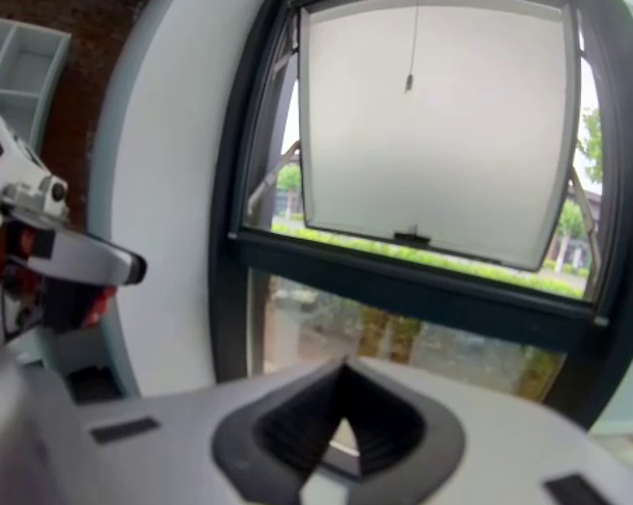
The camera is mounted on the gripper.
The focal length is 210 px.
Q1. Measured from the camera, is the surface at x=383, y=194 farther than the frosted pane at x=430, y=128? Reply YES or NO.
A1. YES

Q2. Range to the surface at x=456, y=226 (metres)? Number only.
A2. 0.537

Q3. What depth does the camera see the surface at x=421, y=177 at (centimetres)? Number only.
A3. 54.6

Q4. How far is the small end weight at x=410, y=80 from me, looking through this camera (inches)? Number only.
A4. 17.7

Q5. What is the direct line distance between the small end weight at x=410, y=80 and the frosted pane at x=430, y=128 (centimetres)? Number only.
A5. 14.6

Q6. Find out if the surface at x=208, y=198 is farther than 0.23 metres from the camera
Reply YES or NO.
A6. YES

